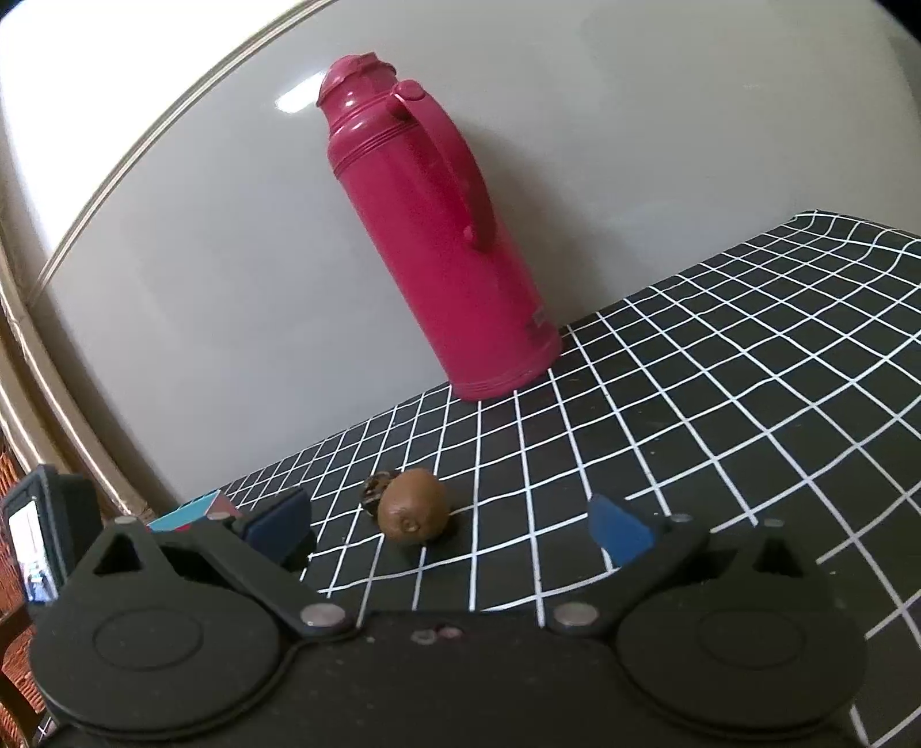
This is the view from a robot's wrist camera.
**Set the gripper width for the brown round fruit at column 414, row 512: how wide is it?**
47 mm

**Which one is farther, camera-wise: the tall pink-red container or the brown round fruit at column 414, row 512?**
The tall pink-red container

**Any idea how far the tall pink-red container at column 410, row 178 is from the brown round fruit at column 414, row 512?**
285 mm

